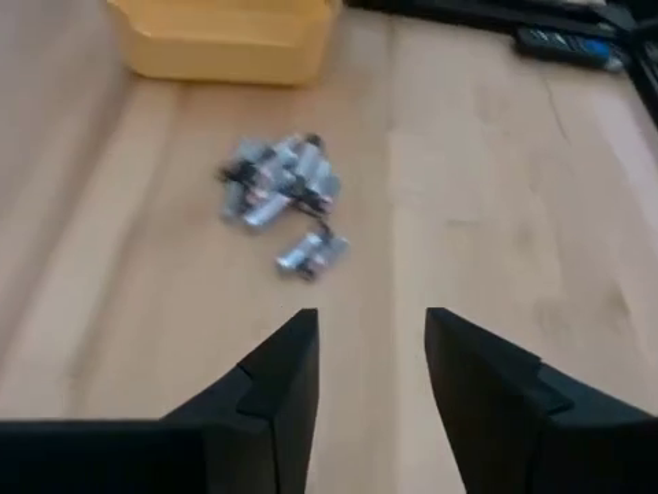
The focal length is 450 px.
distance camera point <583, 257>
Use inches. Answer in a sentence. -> Relative to the camera, point <583, 257> sits at a depth of 14.3 in.
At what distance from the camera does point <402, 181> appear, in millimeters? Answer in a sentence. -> The range from the camera to point <402, 181> is 382 mm.
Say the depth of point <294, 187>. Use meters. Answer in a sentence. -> Measured from the camera, point <294, 187> is 0.348 m away.
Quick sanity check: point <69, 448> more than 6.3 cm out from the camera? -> nope
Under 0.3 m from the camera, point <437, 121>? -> nope
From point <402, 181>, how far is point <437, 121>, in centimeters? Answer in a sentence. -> The distance from point <402, 181> to point <437, 121> is 9.6 cm.
